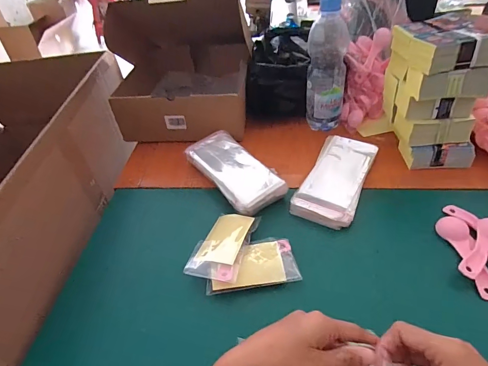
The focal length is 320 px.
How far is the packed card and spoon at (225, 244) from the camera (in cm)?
44.5
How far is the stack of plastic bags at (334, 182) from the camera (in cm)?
52.6
